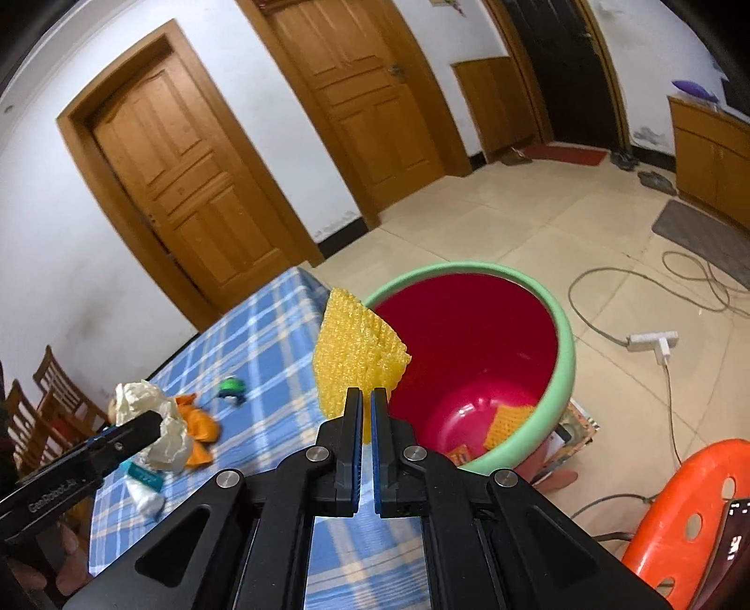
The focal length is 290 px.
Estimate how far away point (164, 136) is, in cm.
123.0
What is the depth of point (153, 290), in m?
1.46
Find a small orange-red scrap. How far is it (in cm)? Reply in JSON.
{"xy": [462, 454], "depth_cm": 37.6}
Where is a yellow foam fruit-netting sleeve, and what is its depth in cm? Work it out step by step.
Pixel: (354, 357)
Endpoints: (324, 416), (376, 314)
Span in the image = sqrt((376 - 324)^2 + (416 - 314)^2) = 114 px
Real span: about 5.6 cm
Depth = focal length * real span / span in the image = 290 * 5.6 / 114 = 14.2 cm
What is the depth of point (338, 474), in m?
0.07
